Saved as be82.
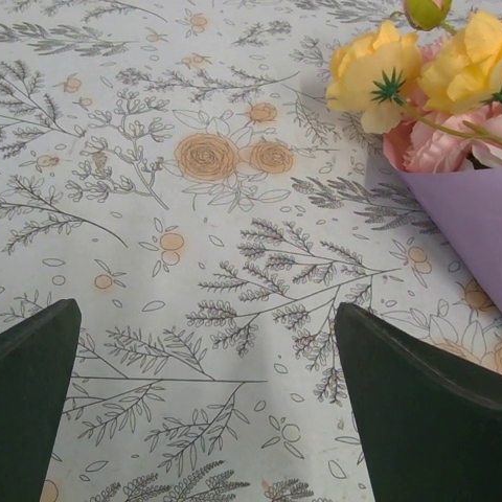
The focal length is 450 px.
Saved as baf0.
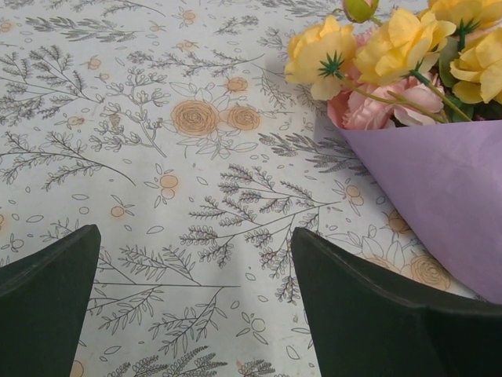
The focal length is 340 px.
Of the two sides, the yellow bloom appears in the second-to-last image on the right.
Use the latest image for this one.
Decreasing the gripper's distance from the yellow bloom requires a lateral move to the right.
